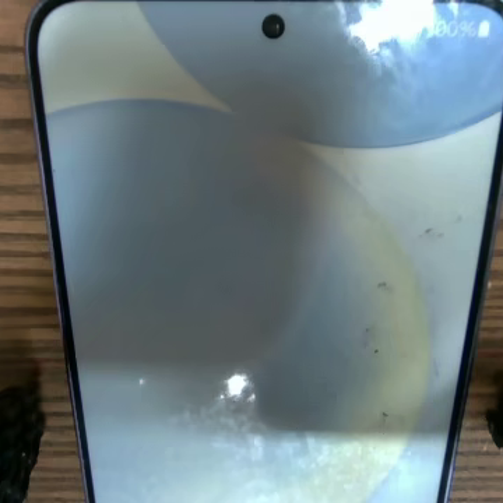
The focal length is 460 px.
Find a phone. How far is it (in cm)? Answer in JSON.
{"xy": [274, 134], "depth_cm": 7.6}
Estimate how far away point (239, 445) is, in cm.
9.5
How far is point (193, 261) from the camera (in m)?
0.083
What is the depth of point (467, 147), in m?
0.077
